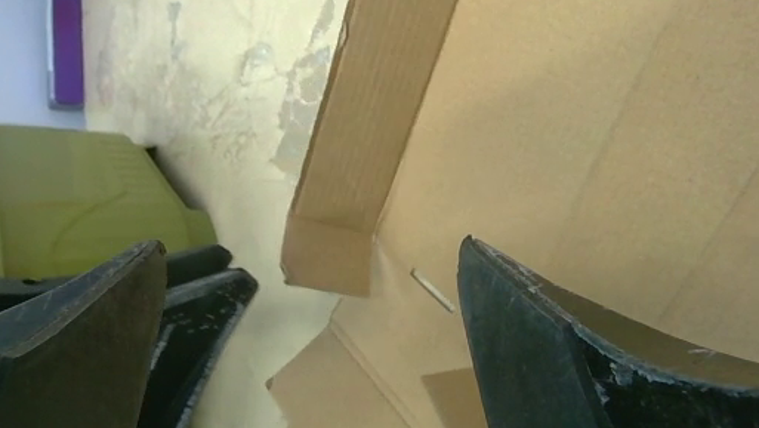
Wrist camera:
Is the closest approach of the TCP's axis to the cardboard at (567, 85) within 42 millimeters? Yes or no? No.
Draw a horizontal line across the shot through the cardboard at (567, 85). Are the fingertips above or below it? Below.
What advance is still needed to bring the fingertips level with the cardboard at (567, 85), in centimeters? 8.4 centimeters.
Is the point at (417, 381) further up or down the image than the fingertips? Down.
